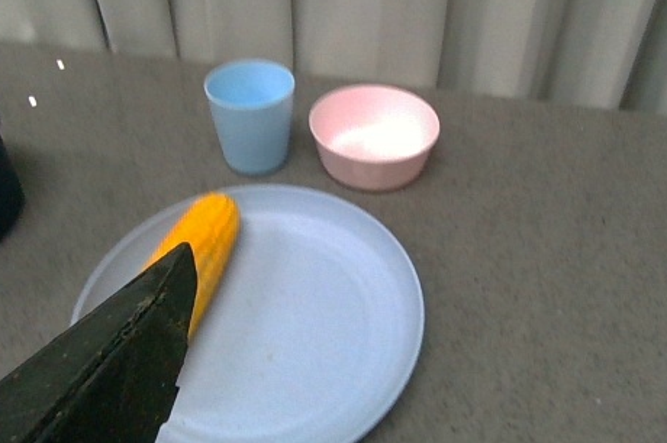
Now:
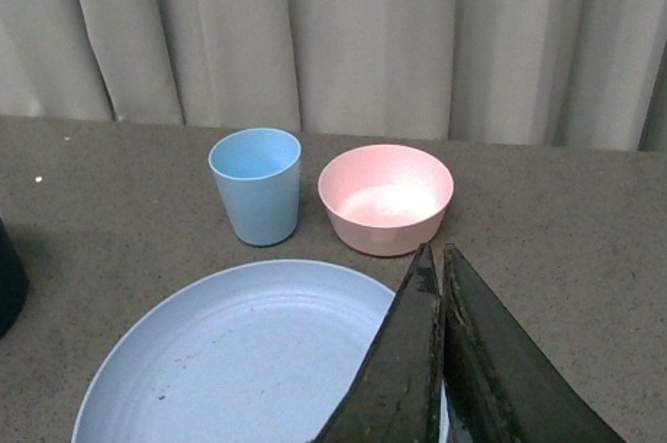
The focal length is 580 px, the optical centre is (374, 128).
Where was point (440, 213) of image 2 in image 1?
[424, 153]
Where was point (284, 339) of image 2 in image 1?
[271, 258]
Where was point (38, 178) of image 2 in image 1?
[32, 101]
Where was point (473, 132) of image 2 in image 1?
[461, 83]
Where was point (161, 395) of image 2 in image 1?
hidden
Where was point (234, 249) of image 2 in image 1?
[224, 177]
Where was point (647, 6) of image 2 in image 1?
out of view
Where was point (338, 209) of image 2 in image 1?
[327, 142]
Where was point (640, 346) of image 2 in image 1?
[603, 283]
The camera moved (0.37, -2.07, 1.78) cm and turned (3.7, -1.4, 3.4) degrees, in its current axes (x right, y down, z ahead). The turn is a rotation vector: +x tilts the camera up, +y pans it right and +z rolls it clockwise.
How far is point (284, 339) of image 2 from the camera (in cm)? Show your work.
Same point in image 1: (271, 258)
Lens distortion: small
Corrected for the turn = (271, 258) rotated by (-3.7, 1.4, -3.4) degrees = (293, 303)
Disparity in y = 303 − 339 = -36 px
Pixels from centre = 303 − 128 = 175 px
Depth = (focal length × move down − pixels from centre × move ahead) ÷ disparity = (580 × (-2.07) − 175 × 1.78) ÷ (-36) = (-1200.6 − 311.5) ÷ (-36) = -1512.1 ÷ (-36) = 42.0 cm
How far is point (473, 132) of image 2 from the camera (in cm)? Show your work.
Same point in image 1: (461, 83)
Lens distortion: small
Corrected for the turn = (461, 83) rotated by (-3.7, 1.4, -3.4) degrees = (474, 115)
Disparity in y = 115 − 132 = -17 px
Pixels from centre = 115 − 128 = -13 px
Depth = (focal length × move down − pixels from centre × move ahead) ÷ disparity = (580 × (-2.07) − (-13) × 1.78) ÷ (-17) = (-1200.6 − (-23.14)) ÷ (-17) = -1177.46 ÷ (-17) = 69.3 cm
